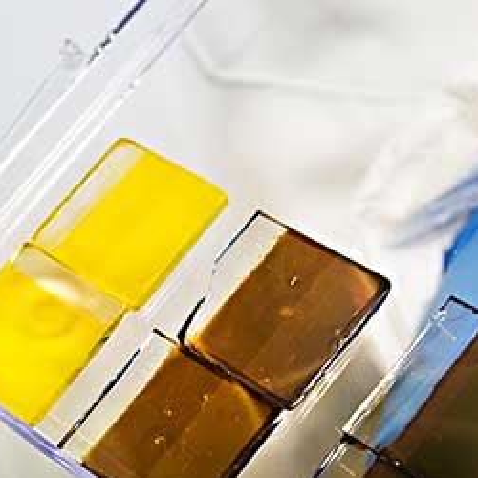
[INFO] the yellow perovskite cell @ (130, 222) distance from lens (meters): 0.27
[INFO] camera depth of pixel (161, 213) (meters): 0.27
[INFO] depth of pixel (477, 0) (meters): 0.30
